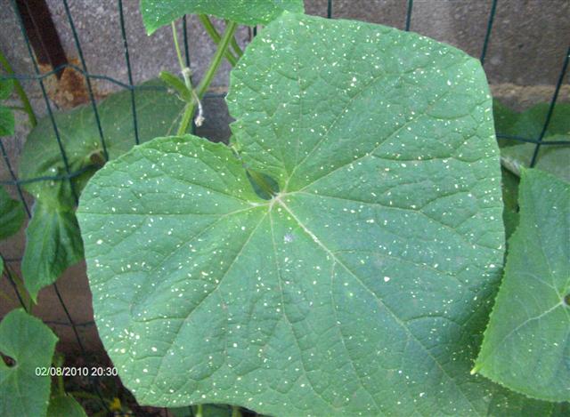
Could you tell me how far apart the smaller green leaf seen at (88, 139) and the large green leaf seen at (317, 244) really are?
23.8 cm
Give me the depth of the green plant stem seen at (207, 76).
51.8 cm
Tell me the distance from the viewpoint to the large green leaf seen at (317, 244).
44.0 cm
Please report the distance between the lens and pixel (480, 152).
42.7 cm
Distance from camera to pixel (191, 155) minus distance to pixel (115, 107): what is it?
-17.5 cm
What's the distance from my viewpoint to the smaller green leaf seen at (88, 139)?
61.7 cm
